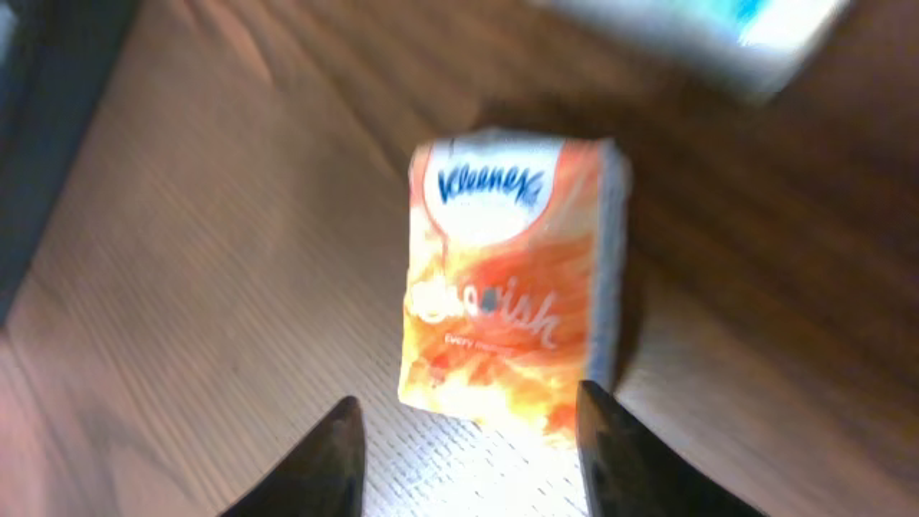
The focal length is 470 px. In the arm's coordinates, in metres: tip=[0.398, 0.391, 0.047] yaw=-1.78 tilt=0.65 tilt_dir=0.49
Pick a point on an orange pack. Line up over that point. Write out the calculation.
Orange pack: pixel (519, 193)
Spot straight below the gripper: (502, 397)
Gap right in the picture: about 0.006 m
Gap up in the picture: about 0.051 m
Picture right, in the arm's axes = (cos(yaw), sin(yaw)) = (cos(-1.78), sin(-1.78)) = (-0.208, -0.978)
Picture up, in the arm's axes = (-sin(yaw), cos(yaw)) = (0.978, -0.208)
Move = gap right * picture right + gap up * picture up = 0.006 * (-0.208, -0.978) + 0.051 * (0.978, -0.208) = (0.049, -0.016) m
Goal = tip + move = (0.398, 0.391) + (0.049, -0.016) = (0.447, 0.375) m
Length of the move = sqrt(0.049^2 + (-0.016)^2) = 0.052 m
Lined up before the move (within 0.02 m)? 0.052 >= 0.02, so no
